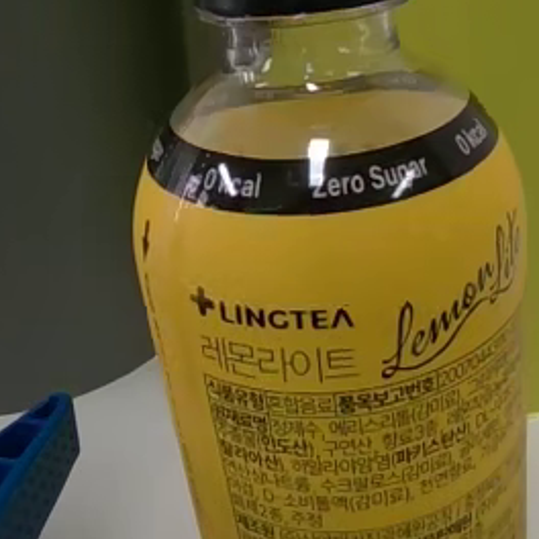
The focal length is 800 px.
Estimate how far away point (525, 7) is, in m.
0.23
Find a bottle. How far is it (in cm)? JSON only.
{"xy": [333, 278], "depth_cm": 10.2}
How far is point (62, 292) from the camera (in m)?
0.31
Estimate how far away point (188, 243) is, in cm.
10.7
